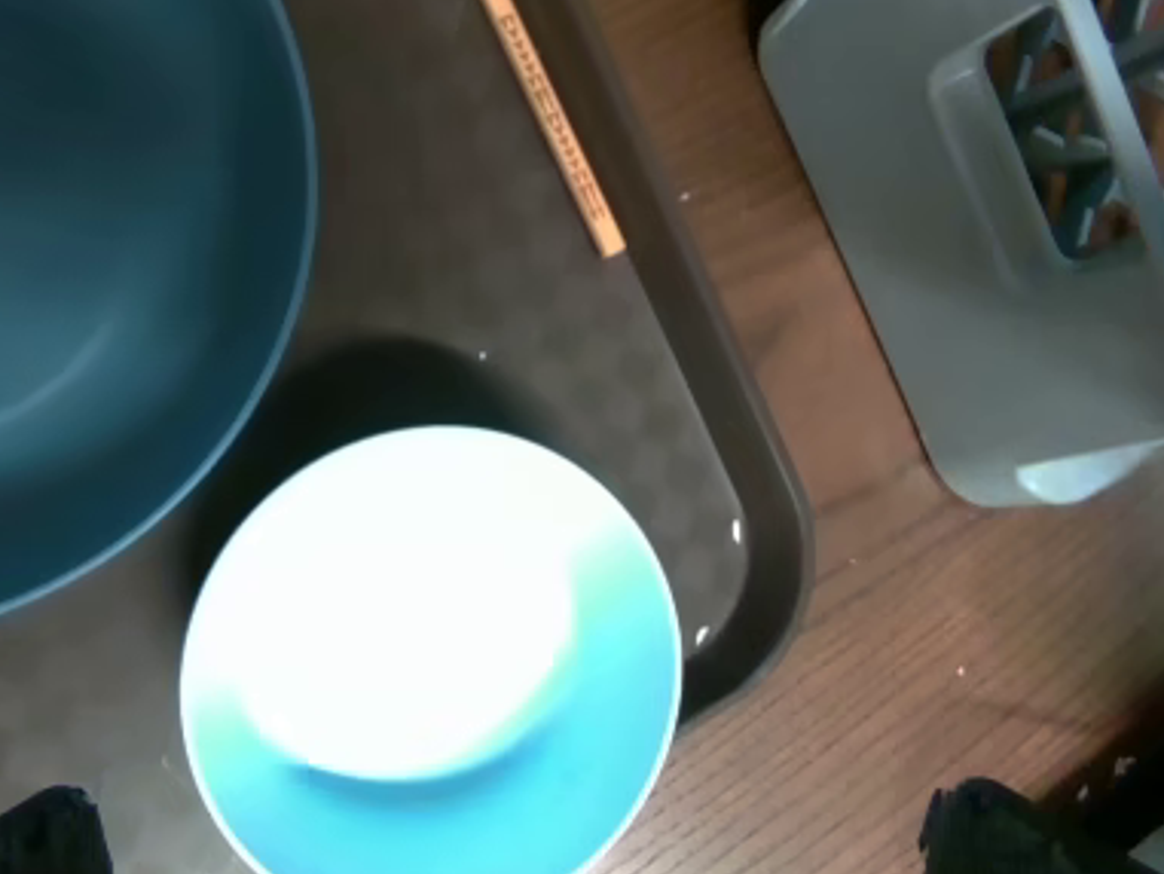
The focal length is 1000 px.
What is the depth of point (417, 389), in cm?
27.7
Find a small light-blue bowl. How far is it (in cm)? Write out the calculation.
Pixel: (392, 851)
Endpoints: (181, 678), (679, 678)
Apparent size = 679 - 181 = 498 px
Actual size ≈ 12.0 cm
Depth = focal length · actual size / apparent size = 1000 · 12.0 / 498 = 24.1 cm
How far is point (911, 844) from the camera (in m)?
0.33
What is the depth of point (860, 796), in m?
0.32
